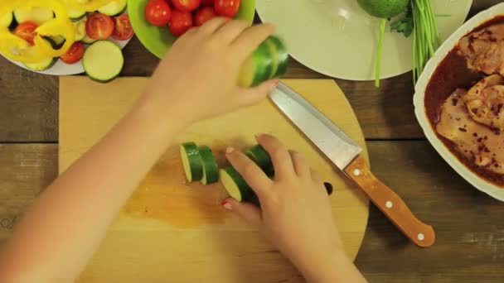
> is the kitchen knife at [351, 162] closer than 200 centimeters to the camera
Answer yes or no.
yes
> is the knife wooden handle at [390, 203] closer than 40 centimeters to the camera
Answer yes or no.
no
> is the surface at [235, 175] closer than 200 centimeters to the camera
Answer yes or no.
yes
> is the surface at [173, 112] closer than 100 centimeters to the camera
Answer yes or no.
yes
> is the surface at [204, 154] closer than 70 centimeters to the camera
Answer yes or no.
no
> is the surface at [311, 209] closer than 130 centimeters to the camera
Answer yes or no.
yes
